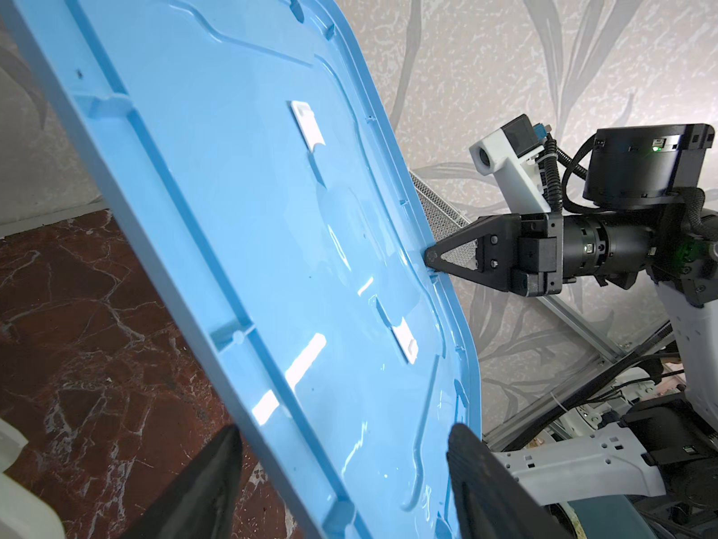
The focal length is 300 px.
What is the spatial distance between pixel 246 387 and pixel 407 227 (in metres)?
0.216

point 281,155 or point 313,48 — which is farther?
point 313,48

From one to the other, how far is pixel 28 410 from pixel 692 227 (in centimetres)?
65.0

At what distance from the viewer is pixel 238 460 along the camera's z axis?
3.60 inches

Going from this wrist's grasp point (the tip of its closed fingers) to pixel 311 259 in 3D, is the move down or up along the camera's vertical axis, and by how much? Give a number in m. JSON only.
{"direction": "up", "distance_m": 0.055}

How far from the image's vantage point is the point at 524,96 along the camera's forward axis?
20.77 inches

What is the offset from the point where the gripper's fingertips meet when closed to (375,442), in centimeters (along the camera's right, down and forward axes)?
(1.3, 2.3, 4.3)

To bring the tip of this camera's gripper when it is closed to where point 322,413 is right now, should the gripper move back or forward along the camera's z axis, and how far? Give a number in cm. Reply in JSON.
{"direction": "forward", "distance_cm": 1.8}

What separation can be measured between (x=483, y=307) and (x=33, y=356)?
752 millimetres

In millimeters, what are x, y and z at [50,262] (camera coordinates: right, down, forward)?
(-445, -10, 412)

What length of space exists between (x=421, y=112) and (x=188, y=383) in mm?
568

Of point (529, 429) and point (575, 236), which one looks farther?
point (529, 429)

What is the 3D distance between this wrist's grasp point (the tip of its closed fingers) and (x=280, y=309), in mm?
45

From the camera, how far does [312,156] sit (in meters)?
0.162

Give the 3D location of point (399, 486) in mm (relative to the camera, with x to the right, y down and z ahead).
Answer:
(19, 96, 144)

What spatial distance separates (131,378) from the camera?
381 mm

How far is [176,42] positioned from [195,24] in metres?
0.020

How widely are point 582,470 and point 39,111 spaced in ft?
2.738

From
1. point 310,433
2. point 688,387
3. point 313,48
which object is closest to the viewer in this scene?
point 310,433

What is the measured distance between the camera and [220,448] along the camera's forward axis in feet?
0.264

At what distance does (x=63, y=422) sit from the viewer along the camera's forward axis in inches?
12.26

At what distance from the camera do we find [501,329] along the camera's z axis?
70.8cm

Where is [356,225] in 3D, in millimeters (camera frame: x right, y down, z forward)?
(-2, -25, 184)

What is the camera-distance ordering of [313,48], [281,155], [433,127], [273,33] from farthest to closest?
1. [433,127]
2. [313,48]
3. [273,33]
4. [281,155]

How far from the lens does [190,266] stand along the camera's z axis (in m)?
0.080

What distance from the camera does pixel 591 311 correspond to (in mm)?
652

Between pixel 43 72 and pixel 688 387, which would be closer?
pixel 43 72
